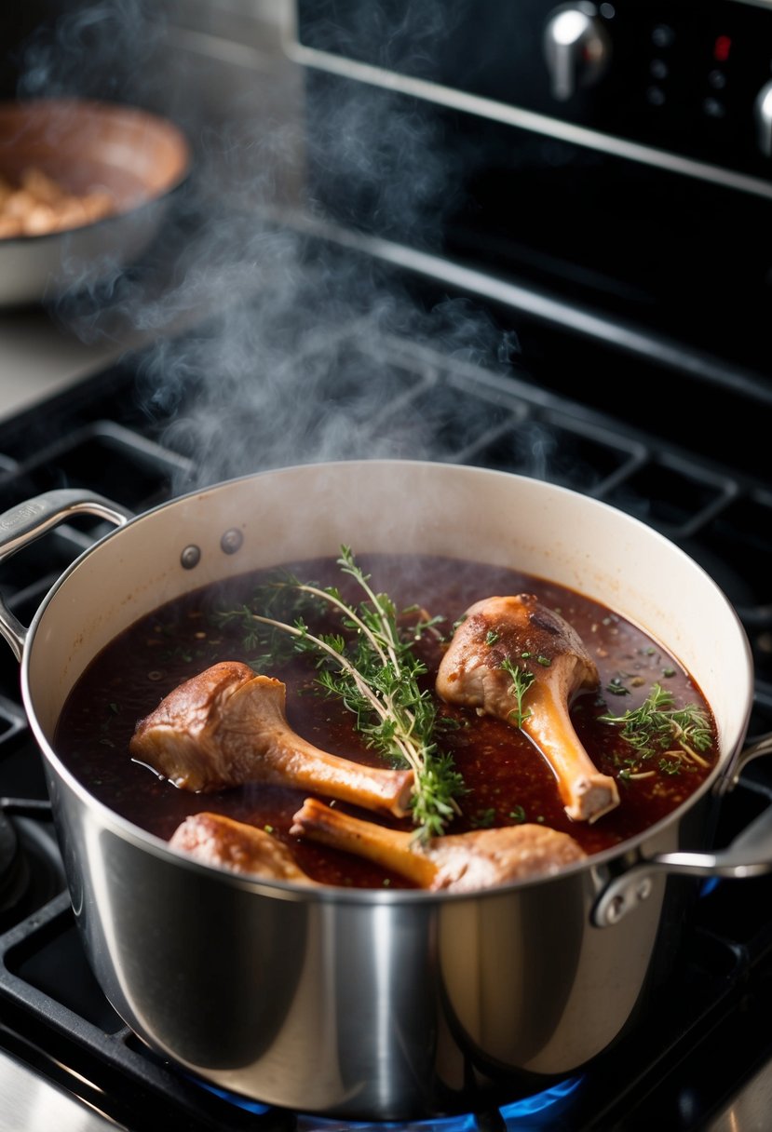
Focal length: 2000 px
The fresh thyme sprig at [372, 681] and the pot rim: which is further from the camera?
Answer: the fresh thyme sprig
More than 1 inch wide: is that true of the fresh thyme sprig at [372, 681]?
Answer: yes
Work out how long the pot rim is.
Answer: 10.0 inches
